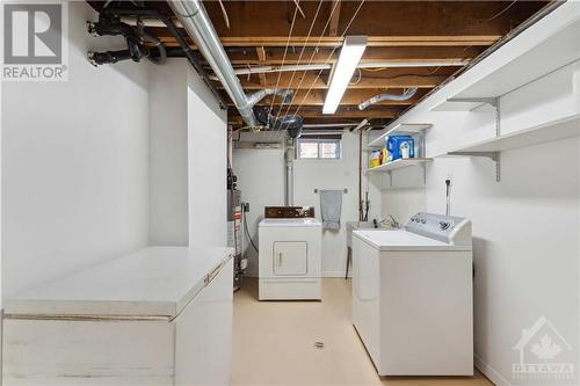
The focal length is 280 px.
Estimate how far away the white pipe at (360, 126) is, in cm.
401.4
